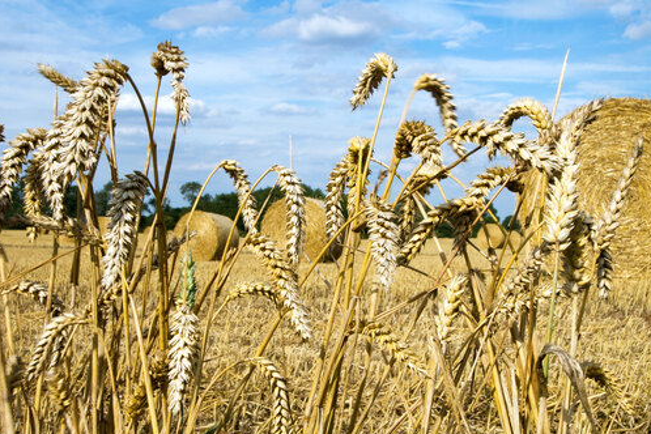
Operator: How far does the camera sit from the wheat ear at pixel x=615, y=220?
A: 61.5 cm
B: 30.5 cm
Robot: A
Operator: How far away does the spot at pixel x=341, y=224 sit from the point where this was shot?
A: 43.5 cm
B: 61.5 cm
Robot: B
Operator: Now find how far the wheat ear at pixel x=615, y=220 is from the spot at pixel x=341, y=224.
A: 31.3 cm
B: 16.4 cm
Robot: B
